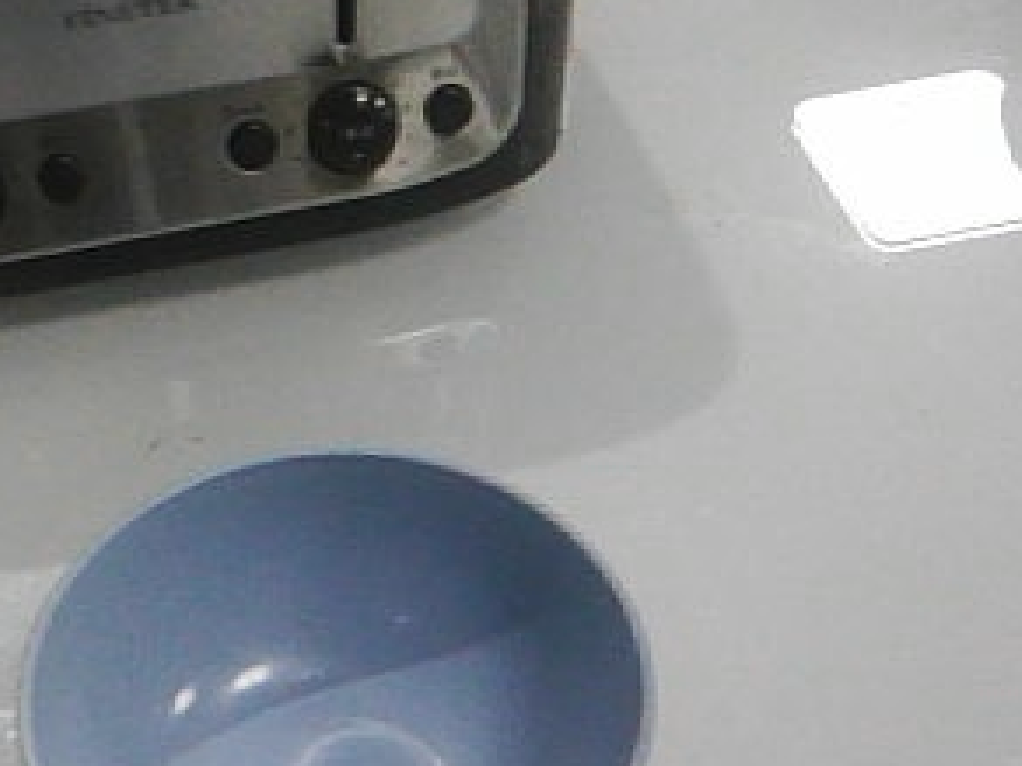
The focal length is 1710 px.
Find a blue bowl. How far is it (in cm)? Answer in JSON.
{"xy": [337, 697], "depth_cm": 42.7}
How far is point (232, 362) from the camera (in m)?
0.514
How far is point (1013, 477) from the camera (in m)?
0.469
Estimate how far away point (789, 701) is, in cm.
42.6
